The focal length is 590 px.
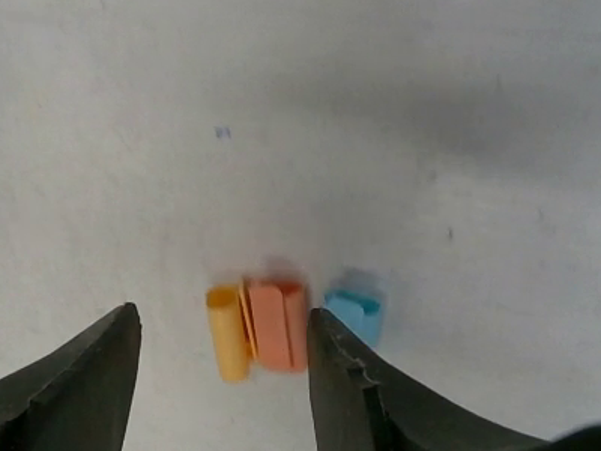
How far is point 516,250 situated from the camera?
8.35 inches

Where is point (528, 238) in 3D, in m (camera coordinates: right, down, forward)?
(0.078, 0.005, 0.209)

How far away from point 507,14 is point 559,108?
0.033m

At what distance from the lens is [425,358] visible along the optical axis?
24.1cm

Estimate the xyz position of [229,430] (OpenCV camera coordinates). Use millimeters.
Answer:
(-37, 107, 300)

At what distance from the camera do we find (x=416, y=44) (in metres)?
0.200

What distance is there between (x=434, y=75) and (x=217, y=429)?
207 millimetres

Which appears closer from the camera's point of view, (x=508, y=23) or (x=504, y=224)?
(x=508, y=23)

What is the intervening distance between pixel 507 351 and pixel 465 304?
0.078 feet

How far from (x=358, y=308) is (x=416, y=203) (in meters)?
0.045

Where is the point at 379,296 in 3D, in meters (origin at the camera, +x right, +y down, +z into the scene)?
(0.031, 0.029, 0.238)

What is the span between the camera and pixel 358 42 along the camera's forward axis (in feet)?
0.676

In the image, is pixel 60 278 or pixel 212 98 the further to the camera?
pixel 60 278

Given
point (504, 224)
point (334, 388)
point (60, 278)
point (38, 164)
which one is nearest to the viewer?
point (334, 388)

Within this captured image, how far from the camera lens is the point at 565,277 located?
209 millimetres

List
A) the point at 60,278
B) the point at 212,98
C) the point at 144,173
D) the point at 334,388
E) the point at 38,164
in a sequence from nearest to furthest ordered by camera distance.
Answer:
the point at 334,388 < the point at 212,98 < the point at 144,173 < the point at 38,164 < the point at 60,278

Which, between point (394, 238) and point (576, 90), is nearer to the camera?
point (576, 90)

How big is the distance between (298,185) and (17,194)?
0.521 ft

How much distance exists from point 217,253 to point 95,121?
81mm

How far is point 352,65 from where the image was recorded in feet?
0.688

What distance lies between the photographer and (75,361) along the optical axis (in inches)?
3.94

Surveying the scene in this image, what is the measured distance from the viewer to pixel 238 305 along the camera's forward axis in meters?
0.248

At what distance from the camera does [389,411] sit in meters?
0.085
